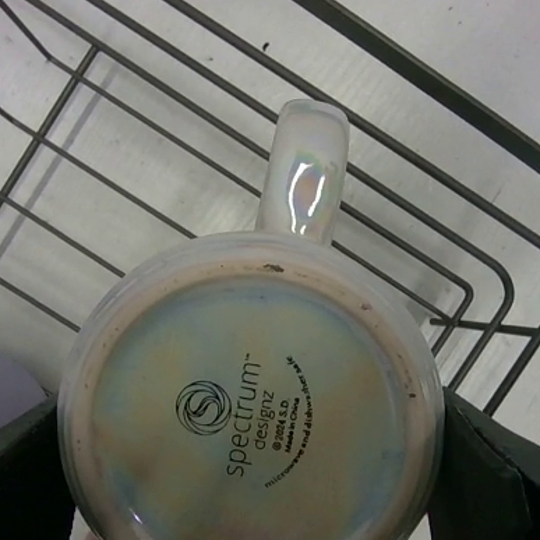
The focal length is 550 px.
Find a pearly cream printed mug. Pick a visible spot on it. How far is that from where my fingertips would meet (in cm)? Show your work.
Where the fingertips would meet: pixel (259, 419), depth ≈ 14.8 cm
Pearly cream printed mug: pixel (250, 402), depth ≈ 11.4 cm
Ahead = object depth - fingertip depth = 11.4 - 14.8 = -3.4 cm
Right of the fingertips ≈ 0.0 cm
Down from the fingertips ≈ -0.9 cm
Distance = √(ahead² + right² + down²) = √((-3.4)² + 0.0² + (-0.9)²) = 3.5 cm
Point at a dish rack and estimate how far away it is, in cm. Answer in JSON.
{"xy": [36, 140], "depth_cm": 24.6}
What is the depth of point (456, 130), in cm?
25.2
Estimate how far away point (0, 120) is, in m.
0.25
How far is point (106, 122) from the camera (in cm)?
24.7
